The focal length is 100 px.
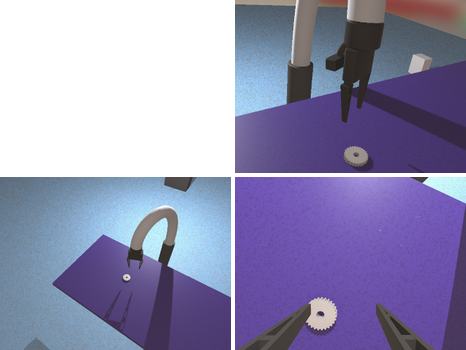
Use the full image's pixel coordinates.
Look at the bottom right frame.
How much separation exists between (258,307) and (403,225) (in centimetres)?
26.7

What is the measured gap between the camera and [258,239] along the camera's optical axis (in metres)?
0.159

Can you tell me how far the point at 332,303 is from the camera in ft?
0.547

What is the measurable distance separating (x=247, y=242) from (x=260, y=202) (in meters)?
0.065

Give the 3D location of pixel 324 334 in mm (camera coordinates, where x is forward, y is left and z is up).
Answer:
(174, 45, -121)

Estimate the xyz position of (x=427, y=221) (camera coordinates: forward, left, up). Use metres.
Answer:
(0.160, -0.118, 0.065)

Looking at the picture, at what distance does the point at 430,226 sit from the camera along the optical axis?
0.526 ft

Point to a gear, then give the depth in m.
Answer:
(324, 319), 0.163 m

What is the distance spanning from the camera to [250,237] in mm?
158

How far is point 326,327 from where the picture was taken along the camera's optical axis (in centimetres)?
16.4

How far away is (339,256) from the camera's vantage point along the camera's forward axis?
163 mm

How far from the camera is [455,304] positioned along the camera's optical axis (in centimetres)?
17.2

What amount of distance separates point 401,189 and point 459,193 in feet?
3.303

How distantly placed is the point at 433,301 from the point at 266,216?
0.297m

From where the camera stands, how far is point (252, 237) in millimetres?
158
